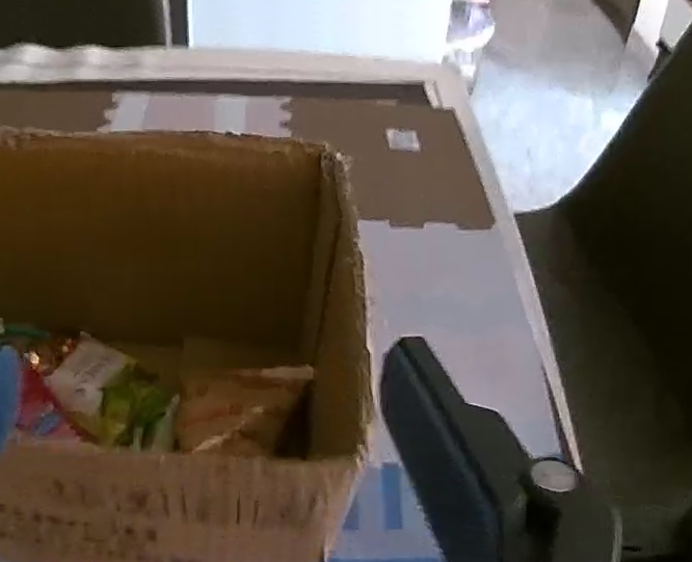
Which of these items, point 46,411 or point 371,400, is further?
point 46,411

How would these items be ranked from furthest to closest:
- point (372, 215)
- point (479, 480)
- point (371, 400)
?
point (372, 215), point (371, 400), point (479, 480)

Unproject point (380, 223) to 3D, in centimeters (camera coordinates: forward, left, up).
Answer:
(45.8, -2.5, 4.0)

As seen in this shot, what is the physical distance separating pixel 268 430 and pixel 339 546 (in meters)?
0.072

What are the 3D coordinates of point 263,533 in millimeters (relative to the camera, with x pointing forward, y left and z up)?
(200, 23, -84)

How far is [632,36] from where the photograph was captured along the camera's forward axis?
7.871ft

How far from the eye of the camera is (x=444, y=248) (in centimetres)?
44.6

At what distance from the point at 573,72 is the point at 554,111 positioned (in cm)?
34.7

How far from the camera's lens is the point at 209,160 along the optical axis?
0.261 metres

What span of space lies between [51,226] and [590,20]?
114.31 inches

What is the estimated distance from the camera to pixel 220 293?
0.321 metres

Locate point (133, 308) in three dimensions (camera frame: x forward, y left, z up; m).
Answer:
(0.325, 0.111, -0.016)

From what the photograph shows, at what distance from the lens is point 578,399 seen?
0.653m

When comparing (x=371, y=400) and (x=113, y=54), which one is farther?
(x=113, y=54)

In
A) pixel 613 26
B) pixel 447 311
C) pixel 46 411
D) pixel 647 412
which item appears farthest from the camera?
pixel 613 26

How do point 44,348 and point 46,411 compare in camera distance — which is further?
point 44,348

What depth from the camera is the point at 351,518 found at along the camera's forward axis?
309 millimetres

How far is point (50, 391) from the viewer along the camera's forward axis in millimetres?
291

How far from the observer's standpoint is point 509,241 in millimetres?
459

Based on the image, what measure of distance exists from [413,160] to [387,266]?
0.124 metres

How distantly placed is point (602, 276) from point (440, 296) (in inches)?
16.93

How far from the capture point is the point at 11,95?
1.689ft

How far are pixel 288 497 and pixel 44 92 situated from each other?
49.3cm
